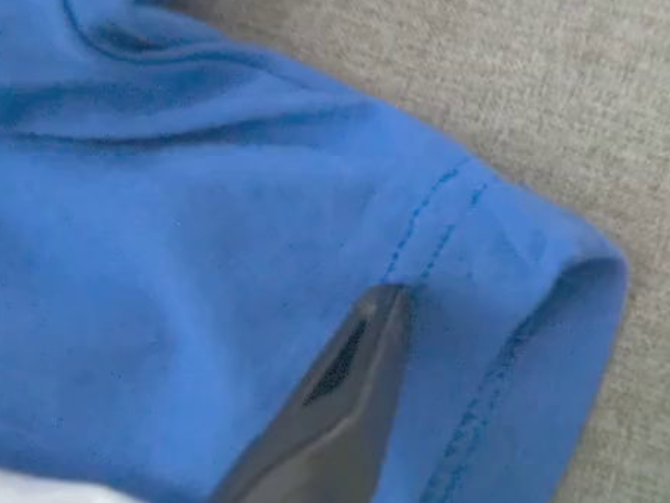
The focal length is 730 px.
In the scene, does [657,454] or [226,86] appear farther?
[226,86]

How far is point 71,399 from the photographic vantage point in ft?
0.399

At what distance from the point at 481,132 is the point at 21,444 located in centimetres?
8.2

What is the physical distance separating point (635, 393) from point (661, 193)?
0.104ft

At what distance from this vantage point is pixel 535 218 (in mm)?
102

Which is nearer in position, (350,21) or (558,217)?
(558,217)

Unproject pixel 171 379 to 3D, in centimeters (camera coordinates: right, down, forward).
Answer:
(-2.2, 1.8, 11.8)

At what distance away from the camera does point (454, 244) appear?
107 mm

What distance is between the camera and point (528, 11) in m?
0.118

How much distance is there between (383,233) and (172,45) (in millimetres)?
44

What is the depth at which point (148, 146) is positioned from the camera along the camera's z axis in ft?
0.413

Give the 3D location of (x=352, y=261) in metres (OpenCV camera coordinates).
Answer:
(0.003, 0.002, 0.113)

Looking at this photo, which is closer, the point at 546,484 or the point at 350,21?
the point at 546,484

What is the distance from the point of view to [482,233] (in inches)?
4.16

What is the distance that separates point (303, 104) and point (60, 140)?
3.9 centimetres

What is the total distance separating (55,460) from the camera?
122mm

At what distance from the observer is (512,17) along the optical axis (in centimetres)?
11.9

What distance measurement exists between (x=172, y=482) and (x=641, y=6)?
103 millimetres

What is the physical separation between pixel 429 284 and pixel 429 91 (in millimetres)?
34

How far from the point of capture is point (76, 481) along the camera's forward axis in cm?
12.0

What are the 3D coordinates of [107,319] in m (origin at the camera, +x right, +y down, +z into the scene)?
(-0.032, 0.010, 0.122)
